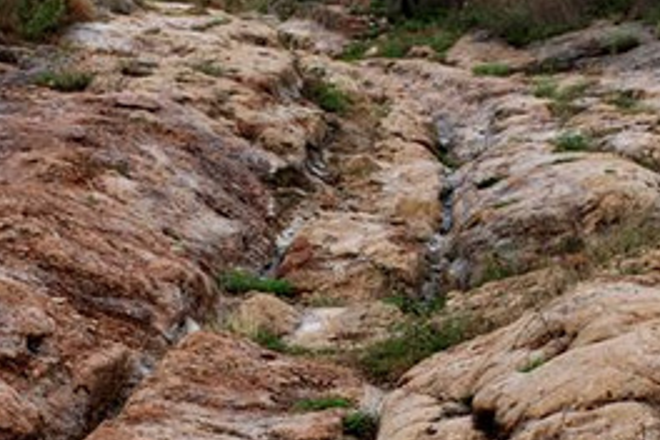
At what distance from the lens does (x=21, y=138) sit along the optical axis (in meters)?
9.35

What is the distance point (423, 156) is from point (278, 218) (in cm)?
280

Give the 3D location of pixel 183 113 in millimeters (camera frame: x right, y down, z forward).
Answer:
(-1453, -1045, 11268)

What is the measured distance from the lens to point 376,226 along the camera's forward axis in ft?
33.4

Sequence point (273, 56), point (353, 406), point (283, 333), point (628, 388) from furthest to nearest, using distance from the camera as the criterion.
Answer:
point (273, 56) > point (283, 333) > point (353, 406) > point (628, 388)

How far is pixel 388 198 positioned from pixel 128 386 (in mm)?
4852

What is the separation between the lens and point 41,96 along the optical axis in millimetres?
10911

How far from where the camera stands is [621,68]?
580 inches

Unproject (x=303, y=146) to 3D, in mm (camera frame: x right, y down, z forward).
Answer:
(-280, -766, 11952)

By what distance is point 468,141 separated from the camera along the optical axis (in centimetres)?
1300

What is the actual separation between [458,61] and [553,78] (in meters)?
2.78

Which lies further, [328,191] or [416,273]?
[328,191]

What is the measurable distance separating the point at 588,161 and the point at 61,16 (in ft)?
22.3

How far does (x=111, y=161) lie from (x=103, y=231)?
133 cm

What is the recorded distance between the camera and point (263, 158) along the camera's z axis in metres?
11.1

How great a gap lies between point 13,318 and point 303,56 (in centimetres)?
1084

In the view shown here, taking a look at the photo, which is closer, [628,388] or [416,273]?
[628,388]

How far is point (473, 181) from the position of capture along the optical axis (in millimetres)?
10985

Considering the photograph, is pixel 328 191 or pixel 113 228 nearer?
pixel 113 228

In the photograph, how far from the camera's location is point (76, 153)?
30.0ft

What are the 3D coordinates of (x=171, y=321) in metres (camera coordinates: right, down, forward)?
(-1.08, 0.69, 7.62)

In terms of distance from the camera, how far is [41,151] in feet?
29.7

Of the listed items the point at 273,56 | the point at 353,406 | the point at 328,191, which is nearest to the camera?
the point at 353,406
